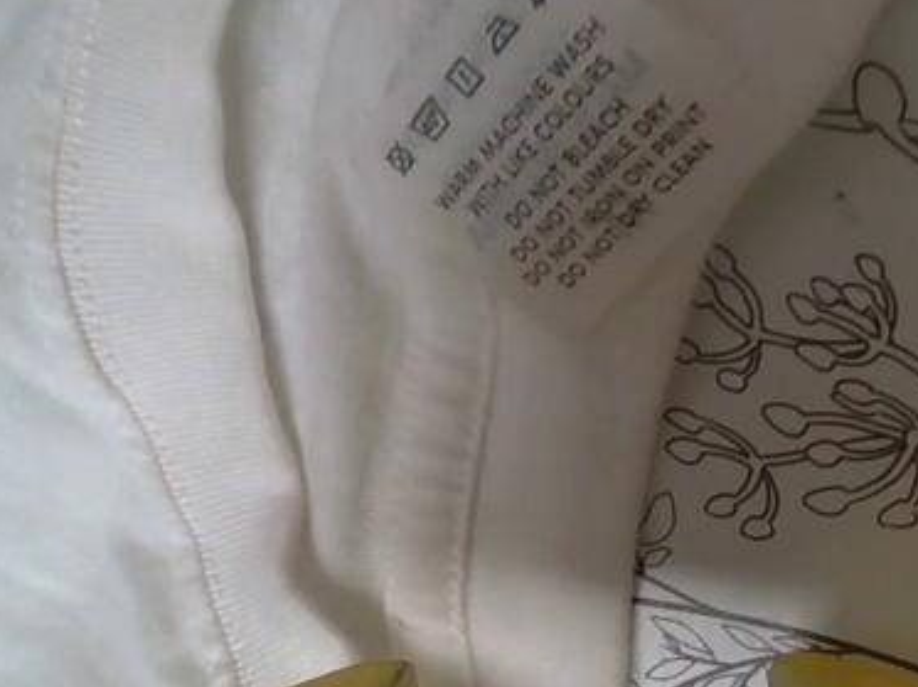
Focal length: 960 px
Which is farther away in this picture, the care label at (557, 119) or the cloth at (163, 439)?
The cloth.
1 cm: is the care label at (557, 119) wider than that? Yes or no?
Yes.
